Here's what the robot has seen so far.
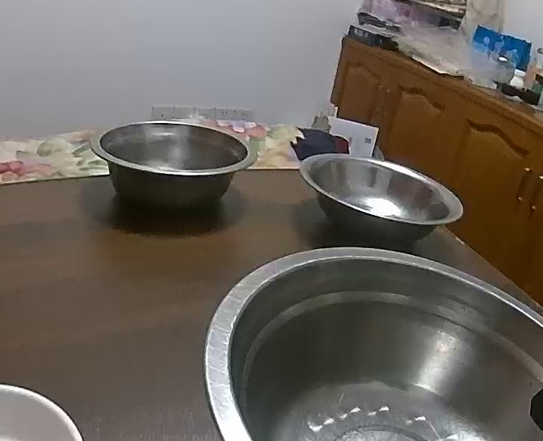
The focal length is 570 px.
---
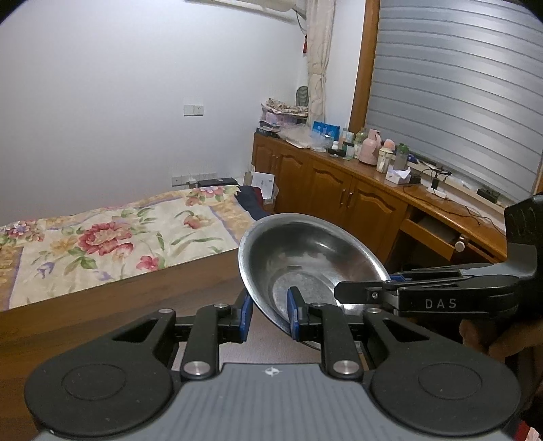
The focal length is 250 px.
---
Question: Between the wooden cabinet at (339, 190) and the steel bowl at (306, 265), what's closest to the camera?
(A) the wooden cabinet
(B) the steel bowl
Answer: (B)

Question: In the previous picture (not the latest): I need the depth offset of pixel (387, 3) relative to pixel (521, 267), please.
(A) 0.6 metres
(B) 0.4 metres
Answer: (A)

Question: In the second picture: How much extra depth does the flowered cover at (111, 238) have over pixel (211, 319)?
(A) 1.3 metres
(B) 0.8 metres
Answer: (B)

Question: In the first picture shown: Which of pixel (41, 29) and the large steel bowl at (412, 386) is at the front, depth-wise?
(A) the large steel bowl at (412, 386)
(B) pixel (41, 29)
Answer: (A)

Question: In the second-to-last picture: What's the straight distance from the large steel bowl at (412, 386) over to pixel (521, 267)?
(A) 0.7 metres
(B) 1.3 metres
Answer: (B)

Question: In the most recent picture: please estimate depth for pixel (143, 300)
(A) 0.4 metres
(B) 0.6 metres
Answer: (A)

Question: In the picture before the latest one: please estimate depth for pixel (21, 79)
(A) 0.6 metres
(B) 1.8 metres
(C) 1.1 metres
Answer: (B)

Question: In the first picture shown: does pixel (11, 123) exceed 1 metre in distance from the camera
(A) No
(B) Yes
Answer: (B)

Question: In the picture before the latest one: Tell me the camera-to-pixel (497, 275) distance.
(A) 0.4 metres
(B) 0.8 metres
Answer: (A)

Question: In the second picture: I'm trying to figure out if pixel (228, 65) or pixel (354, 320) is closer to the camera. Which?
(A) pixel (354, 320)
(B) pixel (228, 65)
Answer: (A)

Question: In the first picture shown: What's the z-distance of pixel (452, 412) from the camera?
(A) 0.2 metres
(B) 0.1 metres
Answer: (A)

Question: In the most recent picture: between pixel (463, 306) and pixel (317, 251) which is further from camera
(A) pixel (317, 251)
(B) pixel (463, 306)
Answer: (A)

